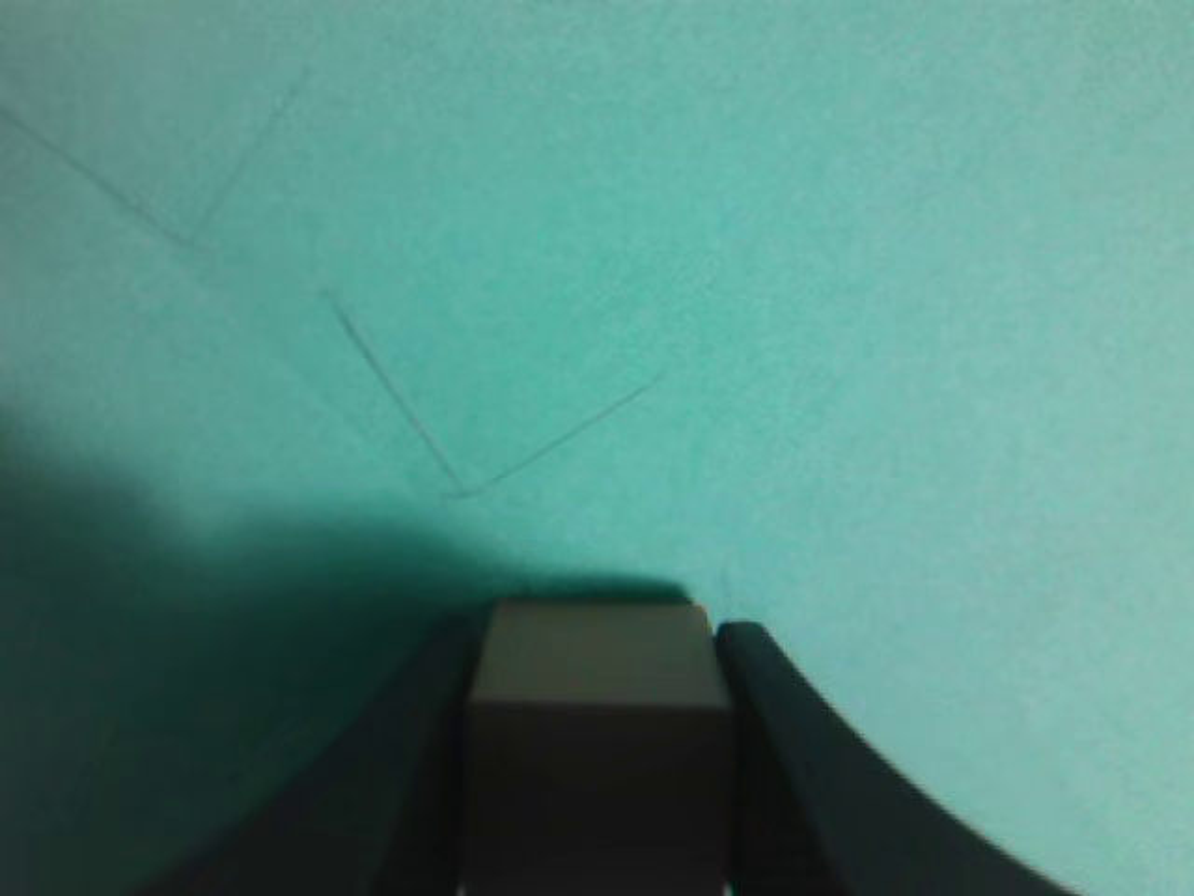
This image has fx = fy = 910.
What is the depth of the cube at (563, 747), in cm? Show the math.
Real span ≈ 2.8 cm
Opposite edges: (465, 747), (734, 747)
Apparent span = 734 - 465 = 269 px
Distance = focal length * real span / apparent span = 910 * 2.8 / 269 = 9.5 cm
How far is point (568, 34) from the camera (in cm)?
11.2
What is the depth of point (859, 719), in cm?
13.2
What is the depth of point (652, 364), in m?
0.120
